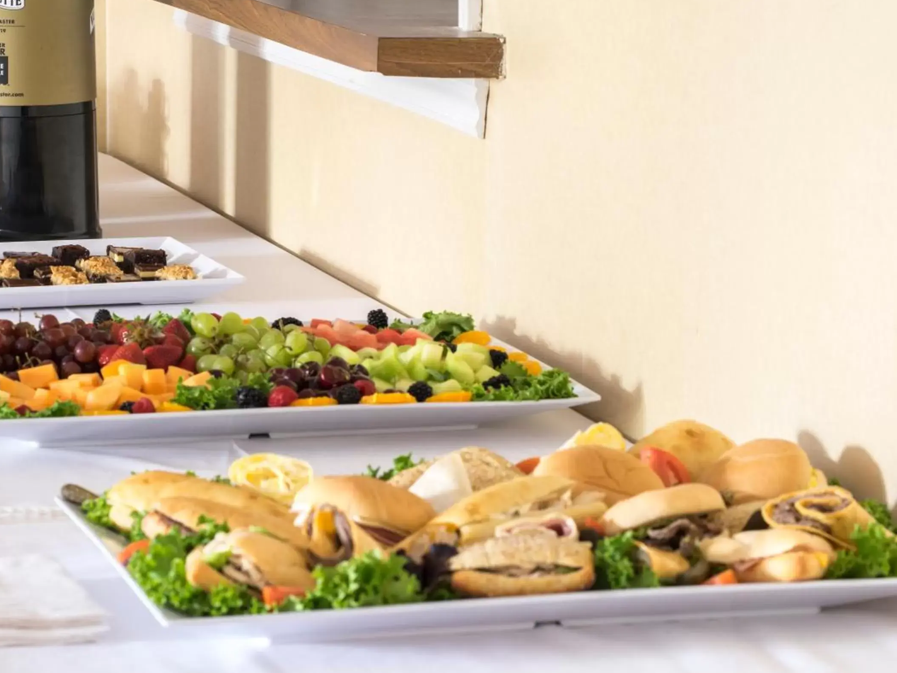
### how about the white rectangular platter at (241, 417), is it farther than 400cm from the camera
No

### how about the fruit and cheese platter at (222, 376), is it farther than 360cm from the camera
No

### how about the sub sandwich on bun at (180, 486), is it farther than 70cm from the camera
Yes

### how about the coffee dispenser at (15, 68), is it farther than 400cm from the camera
No

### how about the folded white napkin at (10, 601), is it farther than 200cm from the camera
No

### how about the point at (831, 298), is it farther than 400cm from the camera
No

